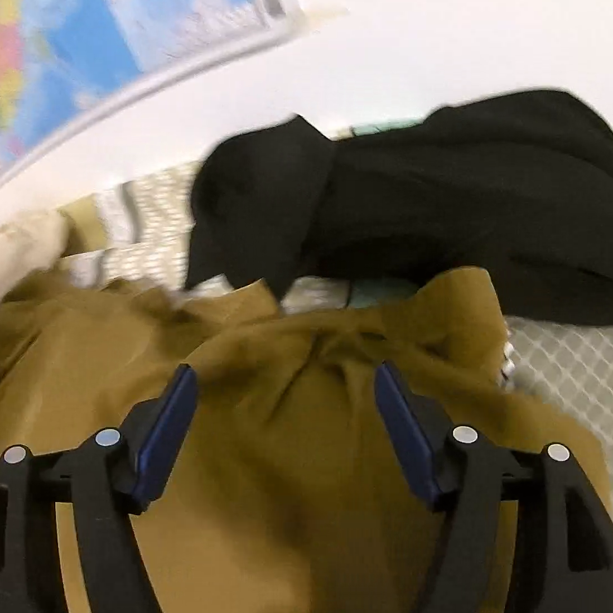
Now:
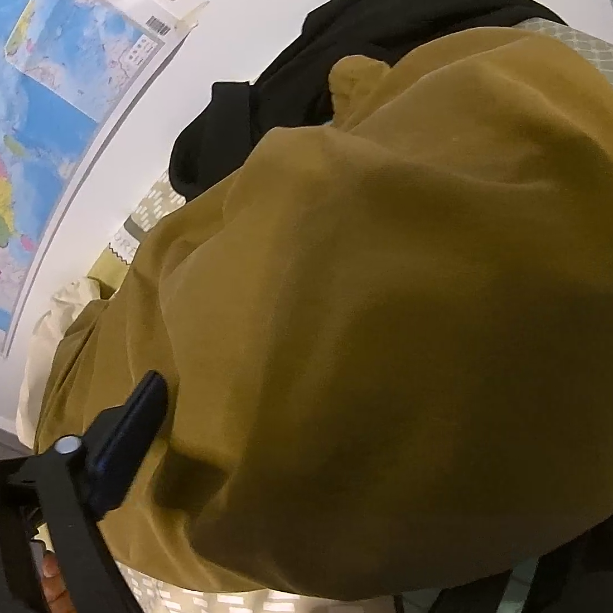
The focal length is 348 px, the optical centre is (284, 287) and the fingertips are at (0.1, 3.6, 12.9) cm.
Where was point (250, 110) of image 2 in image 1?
[324, 188]
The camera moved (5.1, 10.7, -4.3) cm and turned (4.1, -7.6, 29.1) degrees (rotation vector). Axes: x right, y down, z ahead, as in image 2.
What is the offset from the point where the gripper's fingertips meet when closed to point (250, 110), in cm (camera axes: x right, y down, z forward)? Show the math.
Same point in image 1: (324, 188)
Lens distortion: too large to triangulate
Depth by eye: about 29.4 cm
Right of the camera: about -3.1 cm
Down from the camera: about -16.5 cm
From the fingertips = (right, down, depth) - fingertips = (-3.1, -16.5, 29.4) - (0.1, 3.6, 12.9) = (-3.2, -20.1, 16.5) cm
Between the fingers? no
